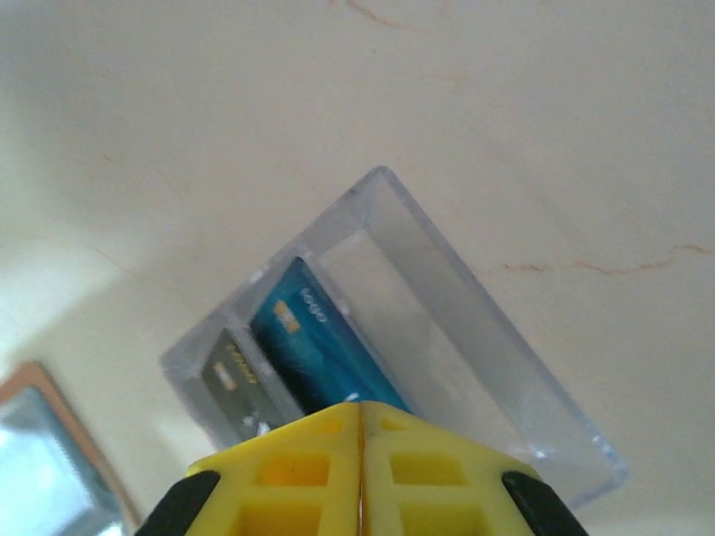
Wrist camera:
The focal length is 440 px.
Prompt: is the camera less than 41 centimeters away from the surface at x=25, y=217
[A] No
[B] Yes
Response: [B]

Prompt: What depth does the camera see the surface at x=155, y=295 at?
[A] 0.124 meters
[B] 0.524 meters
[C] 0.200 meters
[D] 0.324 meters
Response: [C]

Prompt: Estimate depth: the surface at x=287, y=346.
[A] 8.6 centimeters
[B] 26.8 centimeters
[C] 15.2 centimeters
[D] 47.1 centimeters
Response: [C]

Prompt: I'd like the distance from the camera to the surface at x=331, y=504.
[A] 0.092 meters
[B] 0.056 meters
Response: [B]

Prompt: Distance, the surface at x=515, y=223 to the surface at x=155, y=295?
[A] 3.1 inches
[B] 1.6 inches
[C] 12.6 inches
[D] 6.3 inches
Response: [D]

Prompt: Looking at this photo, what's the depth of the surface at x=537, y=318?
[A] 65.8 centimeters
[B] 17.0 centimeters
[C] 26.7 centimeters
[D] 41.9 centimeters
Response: [B]

